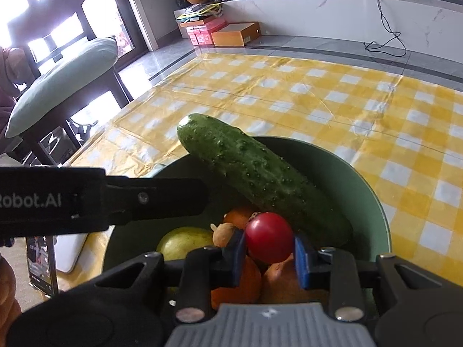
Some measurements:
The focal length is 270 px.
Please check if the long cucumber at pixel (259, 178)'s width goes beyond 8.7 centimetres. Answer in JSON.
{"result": false}
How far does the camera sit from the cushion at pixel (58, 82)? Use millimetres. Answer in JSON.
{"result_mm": 603}
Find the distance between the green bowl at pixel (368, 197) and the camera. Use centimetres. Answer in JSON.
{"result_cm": 16.5}
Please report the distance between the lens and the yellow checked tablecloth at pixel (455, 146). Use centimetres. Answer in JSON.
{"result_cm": 27.3}
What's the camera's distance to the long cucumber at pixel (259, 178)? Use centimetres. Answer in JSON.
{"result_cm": 17.7}
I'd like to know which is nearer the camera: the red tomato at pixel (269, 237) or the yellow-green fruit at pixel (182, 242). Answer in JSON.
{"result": "red tomato"}
